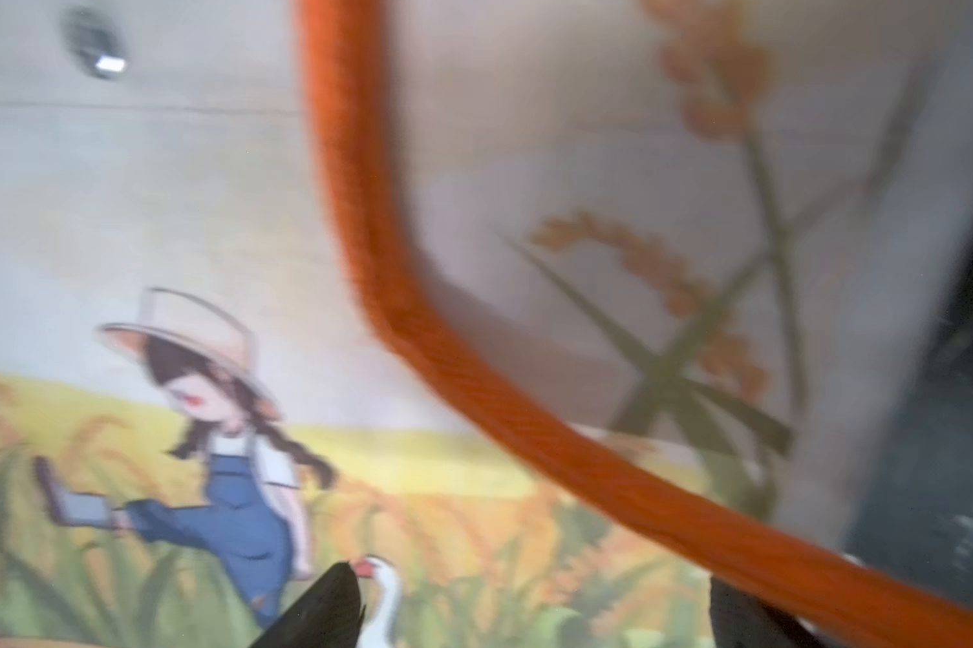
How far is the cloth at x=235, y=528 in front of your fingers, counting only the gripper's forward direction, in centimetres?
3.3 cm
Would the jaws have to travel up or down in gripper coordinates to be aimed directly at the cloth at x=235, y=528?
Down
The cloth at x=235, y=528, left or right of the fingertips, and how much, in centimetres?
Left by 9.5 cm
